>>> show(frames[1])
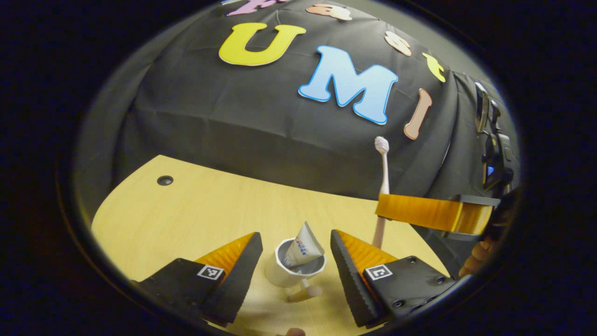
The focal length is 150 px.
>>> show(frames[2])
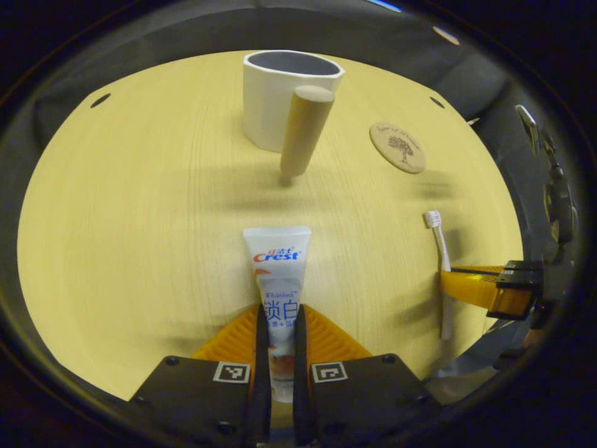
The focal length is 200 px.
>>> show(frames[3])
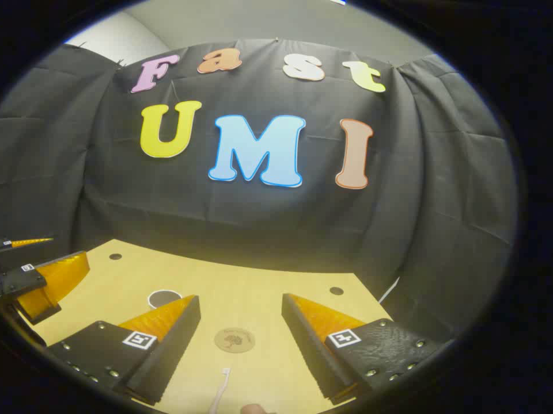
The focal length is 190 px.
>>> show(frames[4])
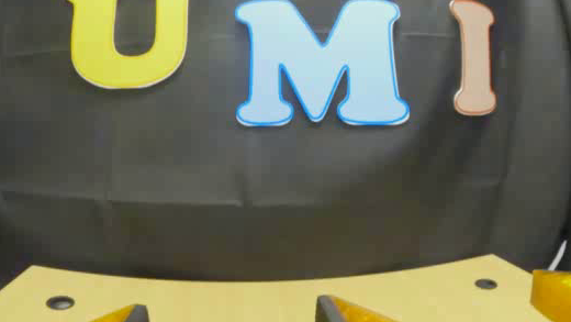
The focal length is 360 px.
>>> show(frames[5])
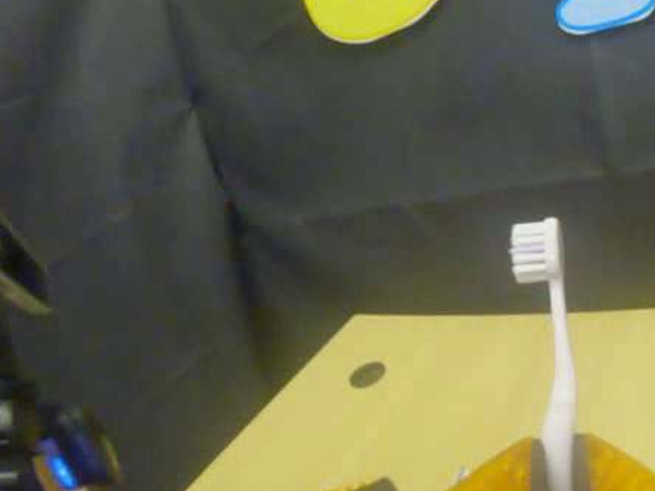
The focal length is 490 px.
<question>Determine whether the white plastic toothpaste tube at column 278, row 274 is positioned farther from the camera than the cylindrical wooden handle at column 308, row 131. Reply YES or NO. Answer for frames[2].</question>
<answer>YES.</answer>
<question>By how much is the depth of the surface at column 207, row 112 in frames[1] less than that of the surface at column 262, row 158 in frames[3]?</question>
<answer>9.9 inches.</answer>
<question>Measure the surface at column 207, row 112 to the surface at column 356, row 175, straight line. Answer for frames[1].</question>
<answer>Around 27.3 inches.</answer>
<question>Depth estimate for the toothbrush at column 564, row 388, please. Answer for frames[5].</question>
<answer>Around 5.4 inches.</answer>
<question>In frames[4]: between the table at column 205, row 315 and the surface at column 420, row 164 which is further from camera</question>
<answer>The surface at column 420, row 164.</answer>
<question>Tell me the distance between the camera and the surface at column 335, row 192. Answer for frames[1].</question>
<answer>Around 26.5 inches.</answer>
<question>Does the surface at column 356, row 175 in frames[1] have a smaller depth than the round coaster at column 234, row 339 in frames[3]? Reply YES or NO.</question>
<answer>NO.</answer>
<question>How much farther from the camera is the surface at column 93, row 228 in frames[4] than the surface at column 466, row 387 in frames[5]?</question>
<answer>5.1 inches.</answer>
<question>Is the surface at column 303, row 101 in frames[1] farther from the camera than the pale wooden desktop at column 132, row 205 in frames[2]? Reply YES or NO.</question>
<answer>YES.</answer>
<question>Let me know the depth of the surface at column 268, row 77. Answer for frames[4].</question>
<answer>Around 25.9 inches.</answer>
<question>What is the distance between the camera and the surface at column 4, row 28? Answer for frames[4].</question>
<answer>Around 22.2 inches.</answer>
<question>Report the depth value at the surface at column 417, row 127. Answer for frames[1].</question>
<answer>Around 21.2 inches.</answer>
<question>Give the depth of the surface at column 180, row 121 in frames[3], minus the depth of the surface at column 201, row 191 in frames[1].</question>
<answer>11.9 inches.</answer>
